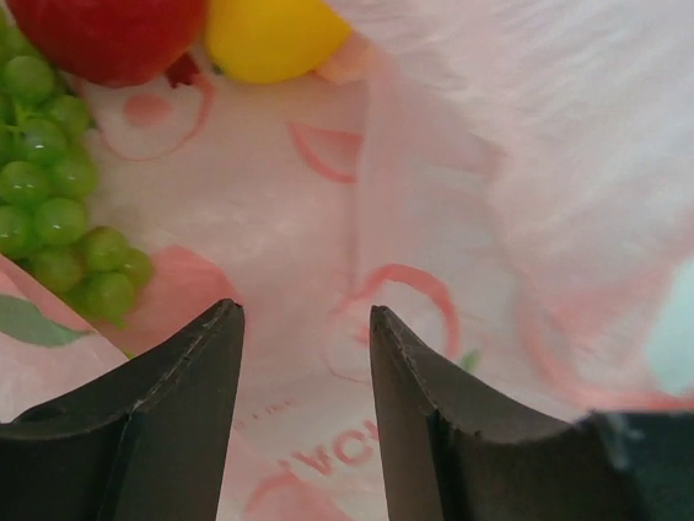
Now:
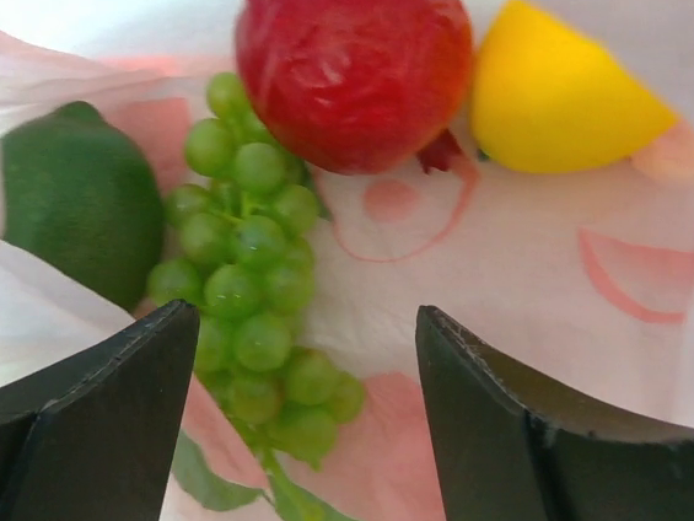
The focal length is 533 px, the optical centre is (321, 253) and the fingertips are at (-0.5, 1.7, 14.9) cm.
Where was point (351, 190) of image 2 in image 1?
[113, 102]
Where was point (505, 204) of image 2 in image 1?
[236, 108]
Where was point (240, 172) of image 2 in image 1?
[11, 83]
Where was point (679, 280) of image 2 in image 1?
[354, 152]
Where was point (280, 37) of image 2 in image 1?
out of view
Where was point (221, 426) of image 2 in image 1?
[40, 290]
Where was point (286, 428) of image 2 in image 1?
[92, 291]
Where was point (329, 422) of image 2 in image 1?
[128, 284]
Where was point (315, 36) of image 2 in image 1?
out of view
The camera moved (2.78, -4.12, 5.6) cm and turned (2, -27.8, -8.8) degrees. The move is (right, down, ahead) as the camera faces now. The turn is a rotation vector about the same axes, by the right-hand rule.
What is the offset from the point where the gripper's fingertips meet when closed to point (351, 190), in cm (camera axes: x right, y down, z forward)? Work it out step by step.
Match in image 1: (113, 102)
Lens distortion: small
Without the rotation = (113, 102) rotated by (-2, 27.8, 8.8) degrees = (404, 121)
Shift in y = 121 - 190 = -69 px
Pixels from centre = 121 - 253 = -132 px
Depth = (focal length * move down - pixels from centre * move ahead) / shift = (533 * (-4.12) - (-132) * 5.6) / (-69) = (-2195.96 - (-739.2)) / (-69) = -1456.76 / (-69) = 21.1 cm
Right of the camera = (x - centre x) * depth / focal length = (351 - 321) * 21.1 / 533 = 1.2 cm
Down from the camera = (y - centre y) * depth / focal length = (190 - 253) * 21.1 / 533 = -2.5 cm
From the fingertips = (right, down, depth) - fingertips = (1.2, -2.5, 21.1) - (-0.5, 1.7, 14.9) = (1.7, -4.2, 6.2) cm
Between the fingers? no
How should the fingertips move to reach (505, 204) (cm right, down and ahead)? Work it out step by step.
Match in image 1: (236, 108)
Lens distortion: small
Without the rotation = (236, 108) rotated by (-2, 27.8, 8.8) degrees = (524, 130)
Shift in y = 130 - 204 = -74 px
Pixels from centre = 130 - 253 = -123 px
Depth = (focal length * move down - pixels from centre * move ahead) / shift = (533 * (-4.12) - (-123) * 5.6) / (-74) = (-2195.96 - (-688.8)) / (-74) = -1507.16 / (-74) = 20.4 cm
Right of the camera = (x - centre x) * depth / focal length = (505 - 321) * 20.4 / 533 = 7.0 cm
Down from the camera = (y - centre y) * depth / focal length = (204 - 253) * 20.4 / 533 = -1.9 cm
From the fingertips = (right, down, depth) - fingertips = (7.0, -1.9, 20.4) - (-0.5, 1.7, 14.9) = (7.5, -3.6, 5.5) cm
Between the fingers? no
